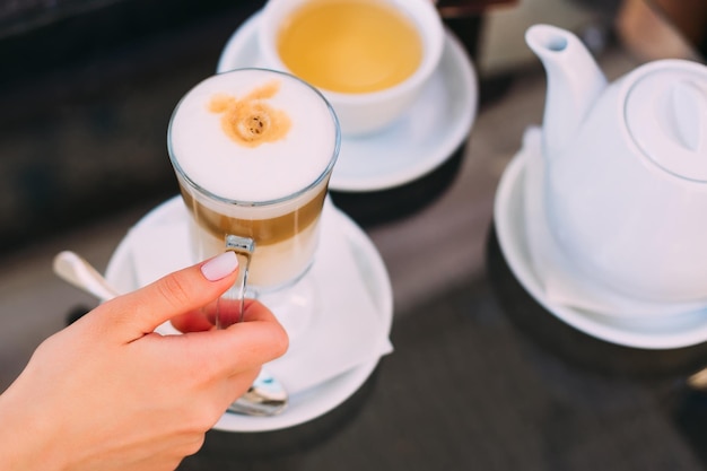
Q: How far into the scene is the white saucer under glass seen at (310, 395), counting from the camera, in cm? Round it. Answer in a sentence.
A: The white saucer under glass seen at (310, 395) has a depth from the camera of 58 cm.
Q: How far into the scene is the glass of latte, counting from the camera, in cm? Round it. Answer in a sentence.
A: The glass of latte has a depth from the camera of 50 cm.
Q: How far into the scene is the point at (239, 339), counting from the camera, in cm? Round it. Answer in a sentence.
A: The point at (239, 339) has a depth from the camera of 50 cm.
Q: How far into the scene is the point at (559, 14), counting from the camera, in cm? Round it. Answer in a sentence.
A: The point at (559, 14) has a depth from the camera of 75 cm.
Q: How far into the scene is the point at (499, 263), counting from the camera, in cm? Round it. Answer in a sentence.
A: The point at (499, 263) has a depth from the camera of 64 cm.
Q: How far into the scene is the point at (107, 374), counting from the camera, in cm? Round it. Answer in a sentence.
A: The point at (107, 374) has a depth from the camera of 48 cm.
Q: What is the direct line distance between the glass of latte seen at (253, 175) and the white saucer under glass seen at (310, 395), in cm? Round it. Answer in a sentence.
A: From the glass of latte seen at (253, 175) to the white saucer under glass seen at (310, 395) it is 13 cm.
